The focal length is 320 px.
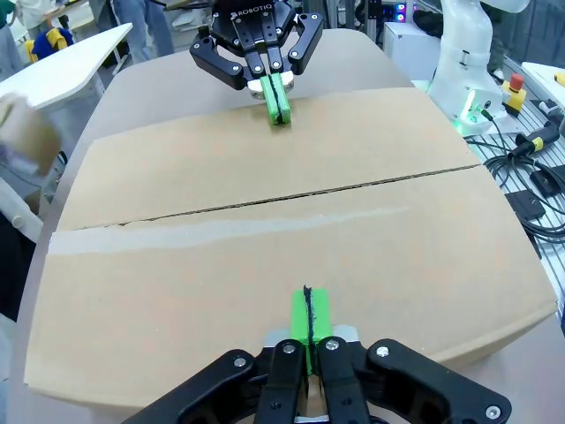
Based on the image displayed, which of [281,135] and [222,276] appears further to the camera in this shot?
[281,135]

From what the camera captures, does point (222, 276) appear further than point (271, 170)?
No

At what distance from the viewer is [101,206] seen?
0.206 meters

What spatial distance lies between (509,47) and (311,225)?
3.546m

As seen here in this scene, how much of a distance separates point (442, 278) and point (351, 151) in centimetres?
10.7

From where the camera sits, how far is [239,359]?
9.9cm

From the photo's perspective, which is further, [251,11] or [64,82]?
[64,82]

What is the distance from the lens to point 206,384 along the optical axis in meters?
0.088

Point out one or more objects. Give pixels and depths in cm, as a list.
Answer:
- box (266, 248): 17.3 cm

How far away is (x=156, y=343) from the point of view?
0.471 ft

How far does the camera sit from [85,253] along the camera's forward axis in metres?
0.181

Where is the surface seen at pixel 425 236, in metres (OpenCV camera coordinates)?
(0.082, 0.012, 0.168)

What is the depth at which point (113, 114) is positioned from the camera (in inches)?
20.53

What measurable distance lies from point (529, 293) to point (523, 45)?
133.56 inches

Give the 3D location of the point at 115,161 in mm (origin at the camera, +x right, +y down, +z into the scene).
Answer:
(-140, -45, 243)

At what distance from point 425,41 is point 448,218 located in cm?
186.4

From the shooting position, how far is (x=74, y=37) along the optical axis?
254.2 centimetres

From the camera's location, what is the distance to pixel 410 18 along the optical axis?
5.512ft
